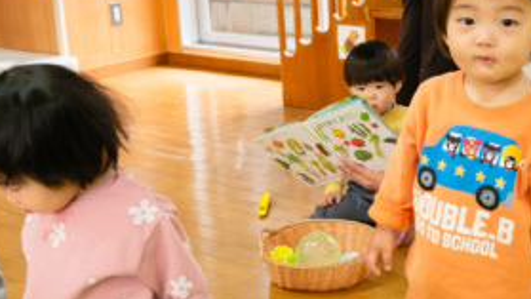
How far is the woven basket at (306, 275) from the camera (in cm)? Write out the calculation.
Edge pixels: (261, 237), (370, 237)
Real span ~ 28.6 cm
Span in the image = 370 - 261 = 109 px
Focal length ~ 890 px
Depth = focal length * real span / span in the image = 890 * 28.6 / 109 = 233.5 cm
